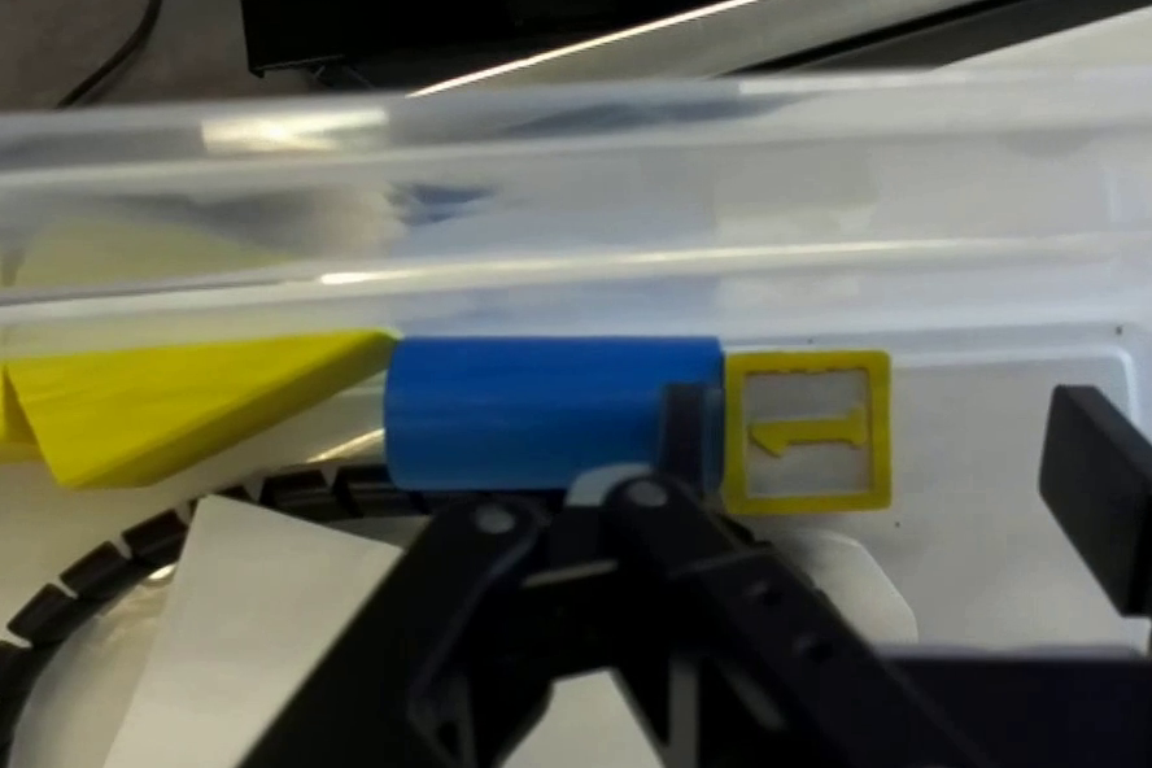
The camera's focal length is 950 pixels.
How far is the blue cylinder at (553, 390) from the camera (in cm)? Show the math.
Real size ≈ 2.8 cm
Opposite edges: (553, 337), (553, 488)
Apparent size = 488 - 337 = 151 px
Depth = focal length · real size / apparent size = 950 · 2.8 / 151 = 17.6 cm
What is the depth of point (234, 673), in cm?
19.2
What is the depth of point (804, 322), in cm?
20.5
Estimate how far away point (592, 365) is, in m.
0.171
